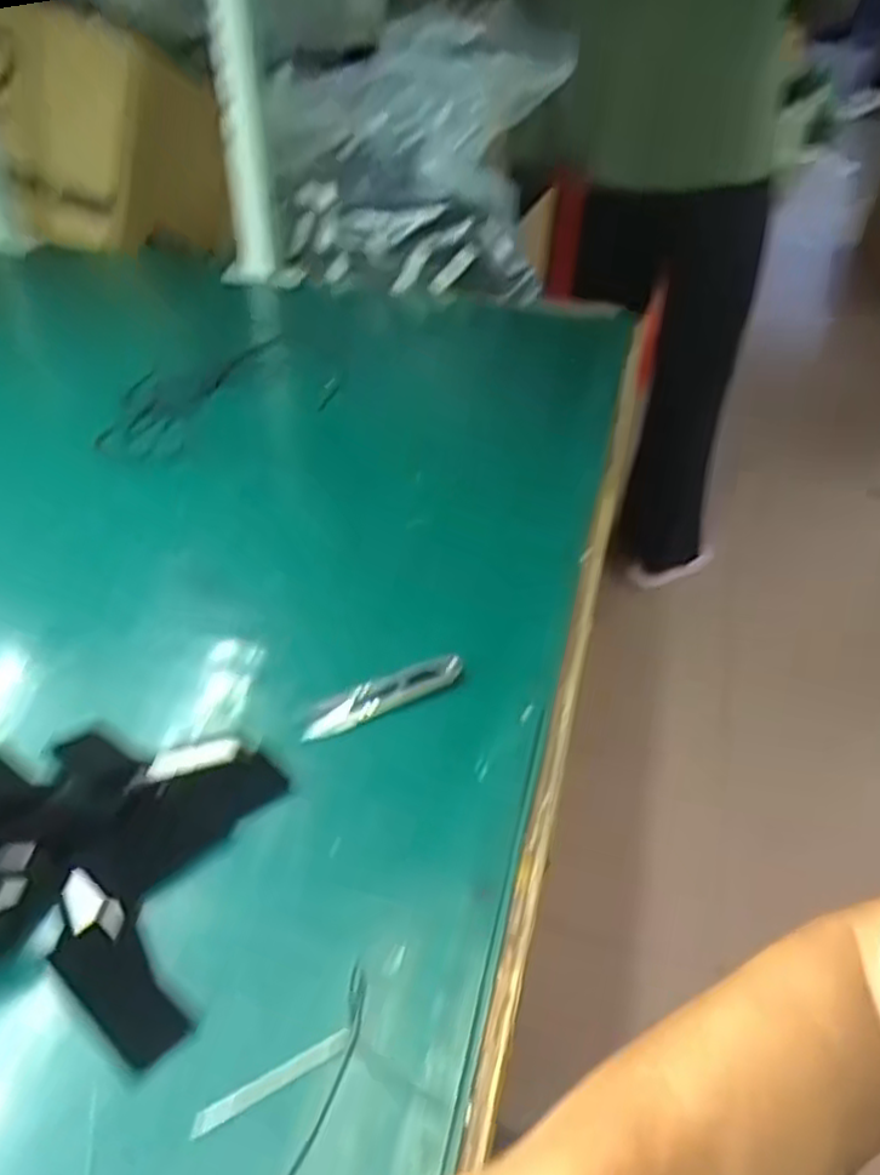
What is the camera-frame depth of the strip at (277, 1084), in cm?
34.9
